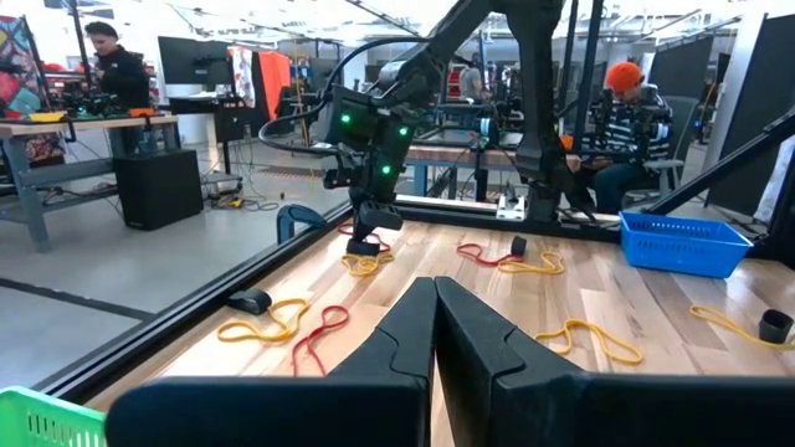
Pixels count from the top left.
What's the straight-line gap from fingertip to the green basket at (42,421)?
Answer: 28.9 centimeters
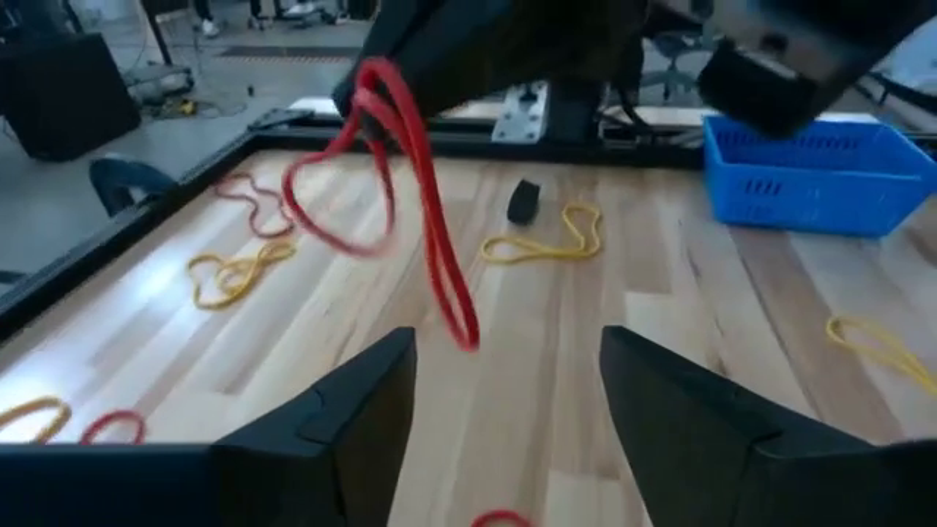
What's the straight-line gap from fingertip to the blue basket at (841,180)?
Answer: 36.3 centimeters
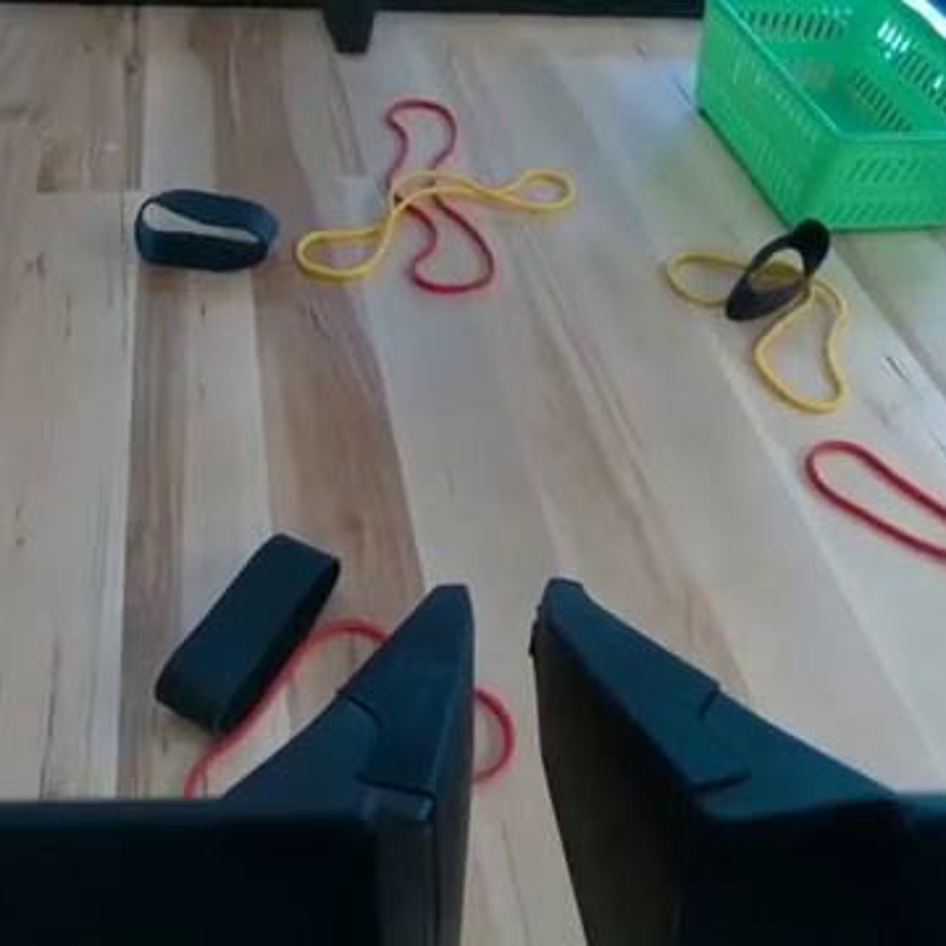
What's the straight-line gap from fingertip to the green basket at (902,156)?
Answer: 35.1 centimeters
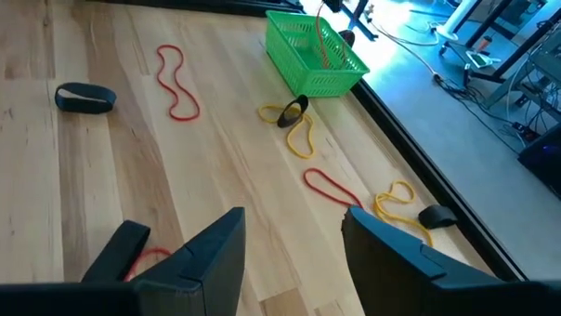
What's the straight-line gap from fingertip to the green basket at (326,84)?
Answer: 35.5 centimeters
